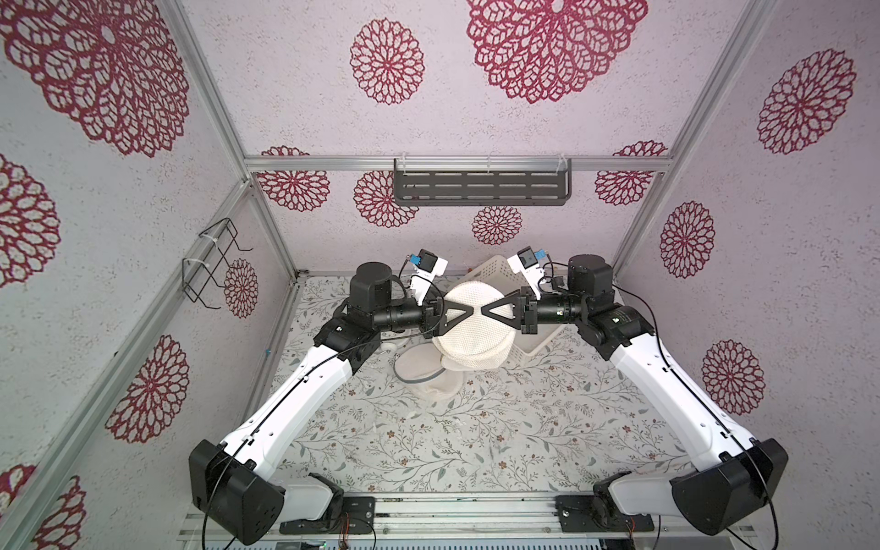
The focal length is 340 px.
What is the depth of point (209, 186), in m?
0.83
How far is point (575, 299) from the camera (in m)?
0.59
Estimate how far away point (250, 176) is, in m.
0.96
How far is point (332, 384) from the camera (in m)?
0.49
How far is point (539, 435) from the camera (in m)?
0.87
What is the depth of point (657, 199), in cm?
101.9
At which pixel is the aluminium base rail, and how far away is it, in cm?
(506, 519), 75.6 cm
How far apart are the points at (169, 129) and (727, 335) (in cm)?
131.6
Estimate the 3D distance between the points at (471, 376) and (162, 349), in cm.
72.4
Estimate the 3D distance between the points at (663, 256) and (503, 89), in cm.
67.8
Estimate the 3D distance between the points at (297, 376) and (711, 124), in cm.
109.5
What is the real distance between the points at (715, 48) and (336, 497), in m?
1.26
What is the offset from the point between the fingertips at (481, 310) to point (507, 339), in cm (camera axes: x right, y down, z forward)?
4.8, 5.7, 0.0
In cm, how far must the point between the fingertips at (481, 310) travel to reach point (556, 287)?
14.2
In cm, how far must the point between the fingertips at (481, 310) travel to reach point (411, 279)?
15.4
